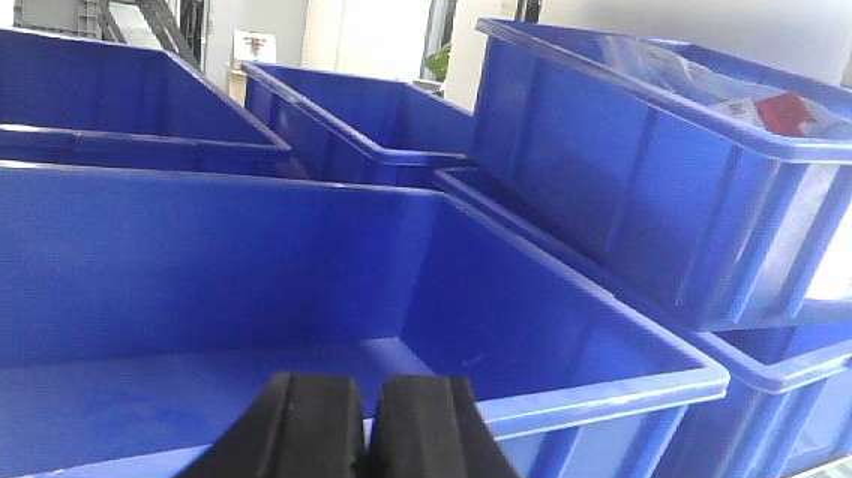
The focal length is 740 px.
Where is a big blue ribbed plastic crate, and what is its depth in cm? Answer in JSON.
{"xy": [717, 213], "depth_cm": 60.6}
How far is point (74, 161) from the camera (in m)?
0.679
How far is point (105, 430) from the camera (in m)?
0.545
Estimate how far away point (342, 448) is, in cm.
9.6
